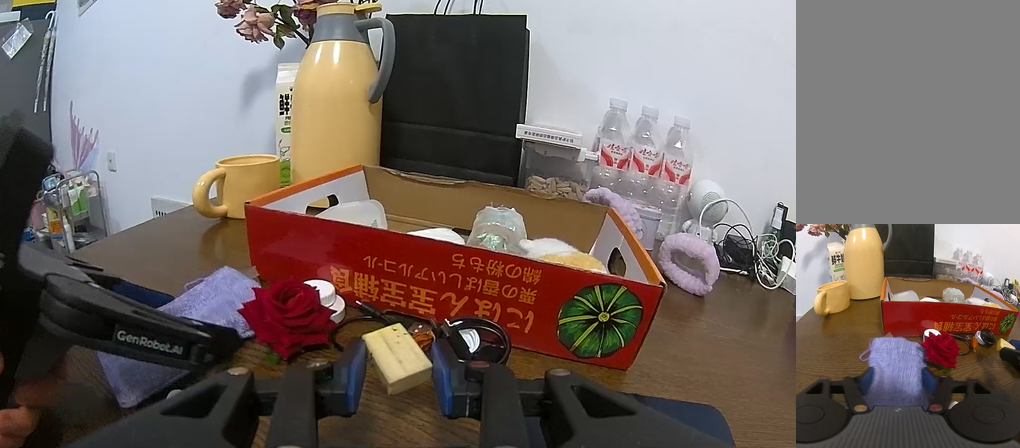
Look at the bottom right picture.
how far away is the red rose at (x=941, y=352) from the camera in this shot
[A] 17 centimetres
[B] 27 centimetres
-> A
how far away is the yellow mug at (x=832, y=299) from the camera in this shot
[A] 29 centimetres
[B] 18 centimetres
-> A
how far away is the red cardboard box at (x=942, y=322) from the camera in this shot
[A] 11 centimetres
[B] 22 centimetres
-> B
